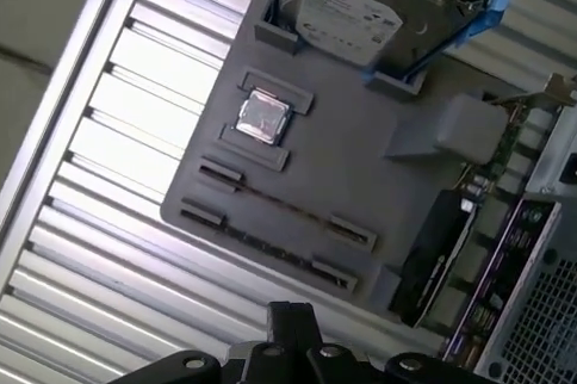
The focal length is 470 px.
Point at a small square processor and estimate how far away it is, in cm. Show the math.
Pixel: (262, 118)
Edges: (241, 106), (285, 127)
Size in pixels = √((285 − 241)² + (127 − 106)²) = 49 px
True size ≈ 3.7 cm
Distance from the camera = focal length × true size / size in pixels = 470 × 3.7 / 49 = 35.5 cm
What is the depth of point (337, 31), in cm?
30.8
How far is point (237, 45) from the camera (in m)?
0.367
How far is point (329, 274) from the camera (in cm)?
35.1
